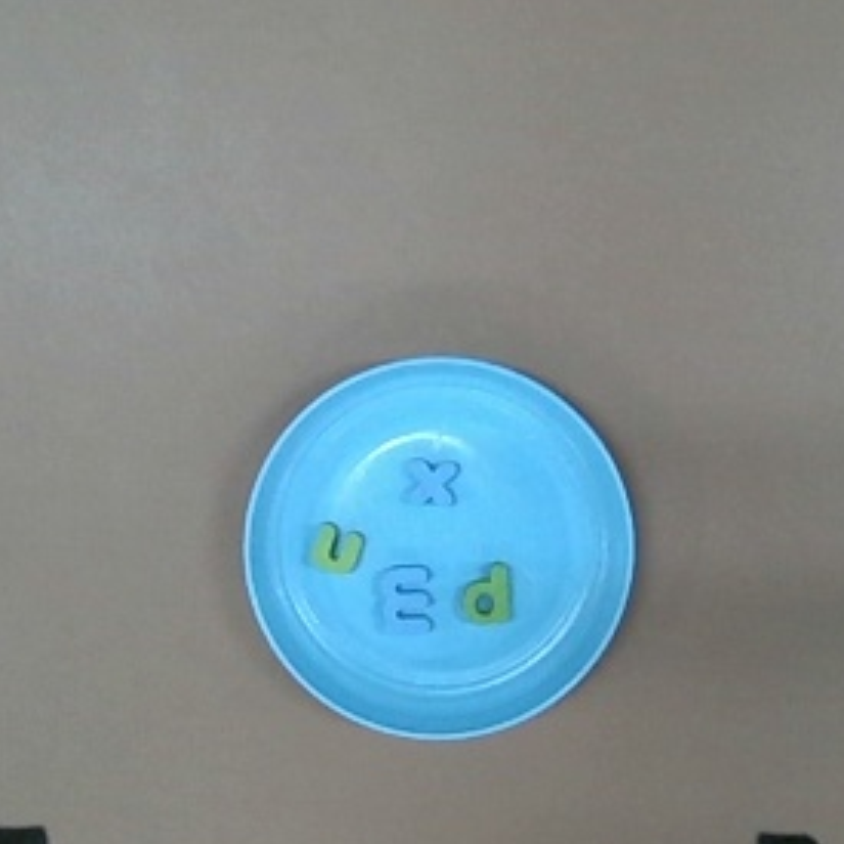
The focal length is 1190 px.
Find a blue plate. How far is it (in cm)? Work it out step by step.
Location: (443, 544)
Endpoints: (247, 547), (633, 547)
Span in the image = 633 - 247 = 386 px
Actual span ≈ 19.9 cm
Distance = focal length · actual span / span in the image = 1190 · 19.9 / 386 = 61.3 cm
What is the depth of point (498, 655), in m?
0.635
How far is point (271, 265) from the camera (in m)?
0.615
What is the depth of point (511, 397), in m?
0.613
